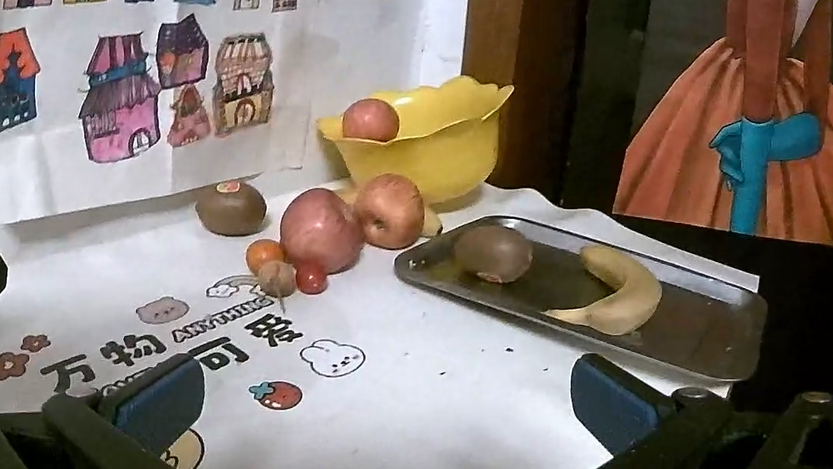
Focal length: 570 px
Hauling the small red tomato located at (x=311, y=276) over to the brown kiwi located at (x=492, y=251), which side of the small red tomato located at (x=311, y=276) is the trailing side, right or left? left
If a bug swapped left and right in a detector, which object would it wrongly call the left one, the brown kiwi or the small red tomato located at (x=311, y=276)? the brown kiwi
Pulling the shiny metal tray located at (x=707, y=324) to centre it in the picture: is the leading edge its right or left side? left
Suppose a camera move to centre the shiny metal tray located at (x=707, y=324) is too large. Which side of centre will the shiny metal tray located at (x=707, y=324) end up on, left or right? left
